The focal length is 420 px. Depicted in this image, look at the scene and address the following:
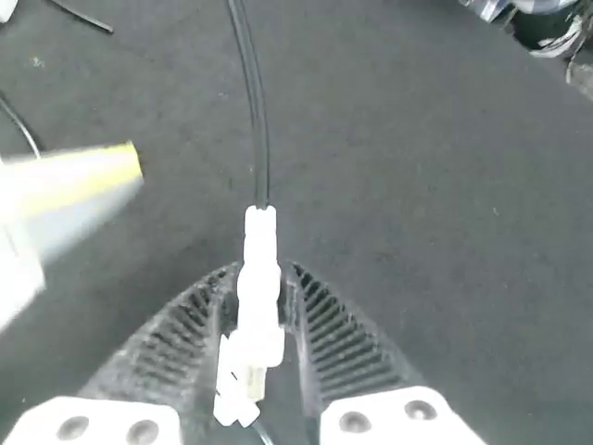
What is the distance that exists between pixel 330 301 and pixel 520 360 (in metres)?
0.23

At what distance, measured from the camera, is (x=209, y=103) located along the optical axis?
1.032 feet

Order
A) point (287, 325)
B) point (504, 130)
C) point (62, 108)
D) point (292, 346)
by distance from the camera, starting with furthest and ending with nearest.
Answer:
point (504, 130) → point (62, 108) → point (292, 346) → point (287, 325)

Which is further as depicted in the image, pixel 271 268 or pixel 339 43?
pixel 339 43

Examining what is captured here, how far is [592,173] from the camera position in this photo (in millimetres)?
342

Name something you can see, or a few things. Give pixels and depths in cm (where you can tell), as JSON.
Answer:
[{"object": "slim white plastic plug", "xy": [258, 311], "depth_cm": 12.1}, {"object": "thin black cord", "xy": [251, 103]}]

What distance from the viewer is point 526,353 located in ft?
0.92

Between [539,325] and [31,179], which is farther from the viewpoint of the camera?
[539,325]

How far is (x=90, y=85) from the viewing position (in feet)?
1.00

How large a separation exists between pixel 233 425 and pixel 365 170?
191 millimetres

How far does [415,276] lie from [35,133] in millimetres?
276

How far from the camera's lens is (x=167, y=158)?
0.29 meters

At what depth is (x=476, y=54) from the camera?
37.2cm

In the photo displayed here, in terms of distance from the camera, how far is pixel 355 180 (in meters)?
0.31

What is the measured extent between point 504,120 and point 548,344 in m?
0.18

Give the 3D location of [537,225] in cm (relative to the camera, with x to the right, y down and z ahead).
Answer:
(18.5, 0.7, 31.7)

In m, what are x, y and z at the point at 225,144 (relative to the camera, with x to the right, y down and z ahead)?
(-0.047, -0.052, 0.304)

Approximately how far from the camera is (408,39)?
36.7 cm
